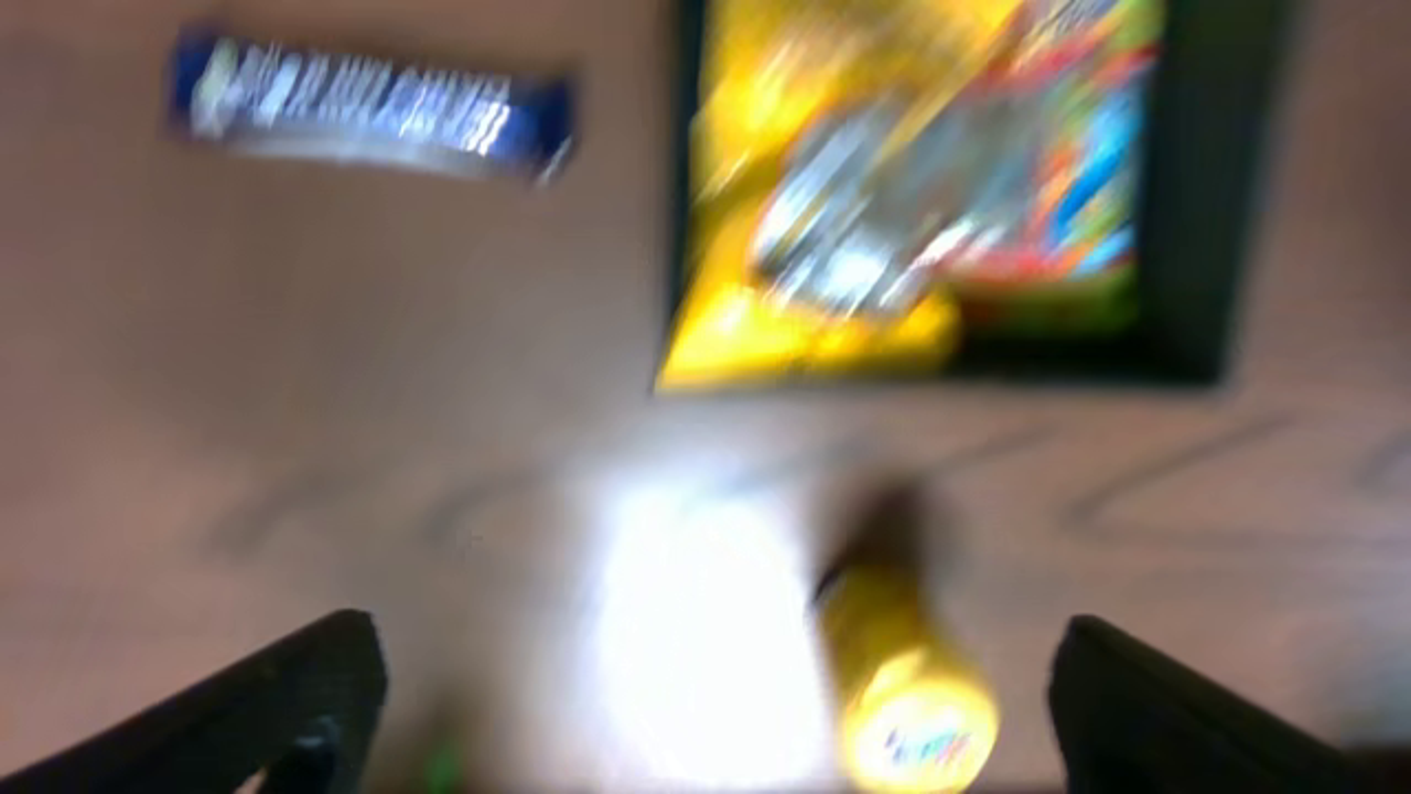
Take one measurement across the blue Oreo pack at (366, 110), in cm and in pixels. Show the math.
Physical size ≈ 14.6 cm
Endpoints: (173, 84), (571, 138)
Size in pixels = sqrt((571 - 173)^2 + (138 - 84)^2) = 402 px
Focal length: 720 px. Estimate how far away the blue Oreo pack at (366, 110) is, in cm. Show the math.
Depth = focal length * physical size / size in pixels = 720 * 14.6 / 402 = 26.1 cm
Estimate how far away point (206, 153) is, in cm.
29.0
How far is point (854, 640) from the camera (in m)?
0.290
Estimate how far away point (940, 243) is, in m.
0.273
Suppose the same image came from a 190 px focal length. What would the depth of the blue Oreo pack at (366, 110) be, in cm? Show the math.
Depth = focal length * physical size / size in pixels = 190 * 14.6 / 402 = 6.9 cm
